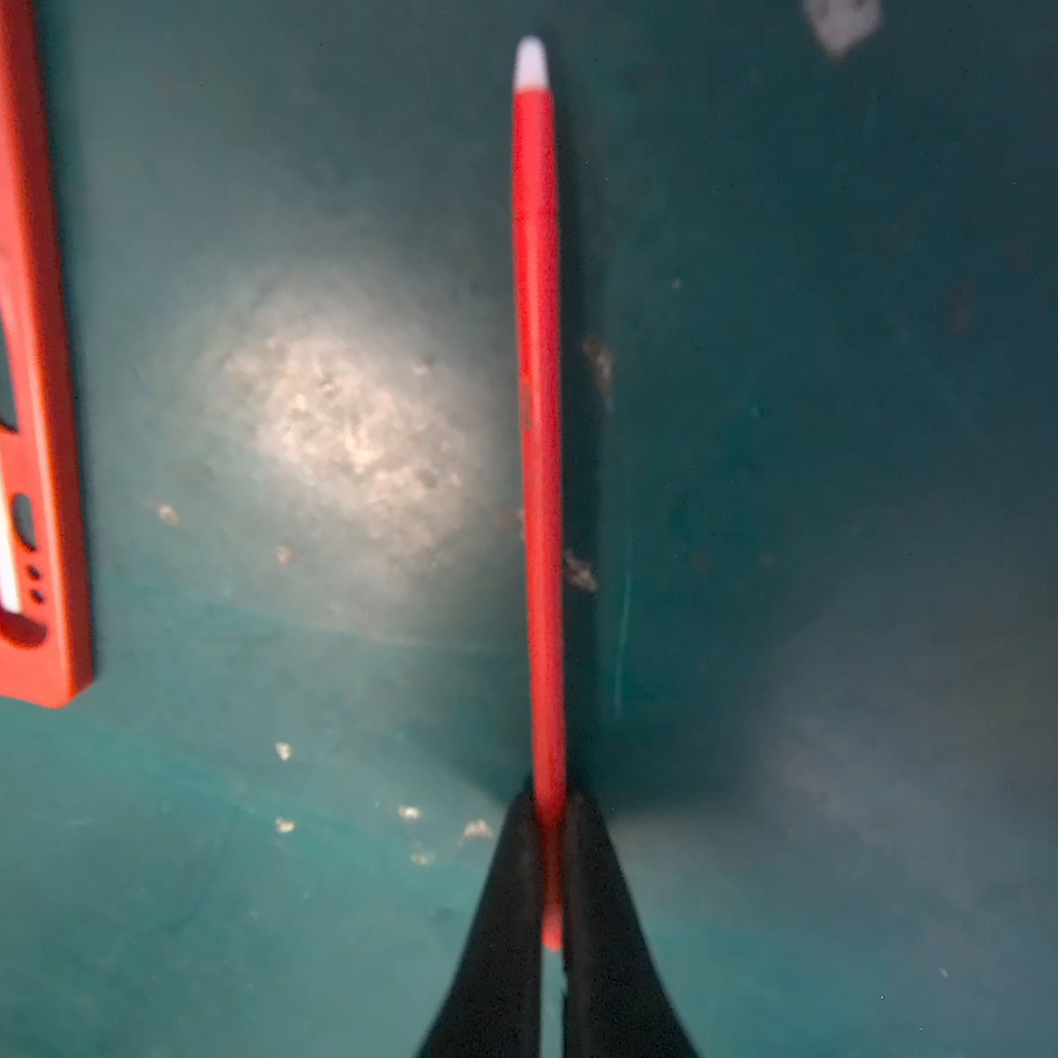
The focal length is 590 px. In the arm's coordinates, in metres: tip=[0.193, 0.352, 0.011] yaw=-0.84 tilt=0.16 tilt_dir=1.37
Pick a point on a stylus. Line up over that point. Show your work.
Stylus: pixel (539, 367)
Going straight down, the gripper lands at: (544, 824)
Offset right in the picture ≈ -0.001 m
Offset up in the picture ≈ 0.069 m
Picture right, in the arm's axes = (cos(yaw), sin(yaw)) = (cos(-0.84), sin(-0.84)) = (0.667, -0.745)
Picture up, in the arm's axes = (-sin(yaw), cos(yaw)) = (0.745, 0.667)
Move = offset right × picture right + offset up × picture up = -0.001 × (0.667, -0.745) + 0.069 × (0.745, 0.667) = (0.051, 0.047) m
New position = tip + move = (0.193, 0.352) + (0.051, 0.047) = (0.244, 0.399) m
Distance to move = √(0.051² + 0.047²) = 0.069 m
Lined up before the move (within 0.02 m)? 0.069 ≥ 0.02, so no
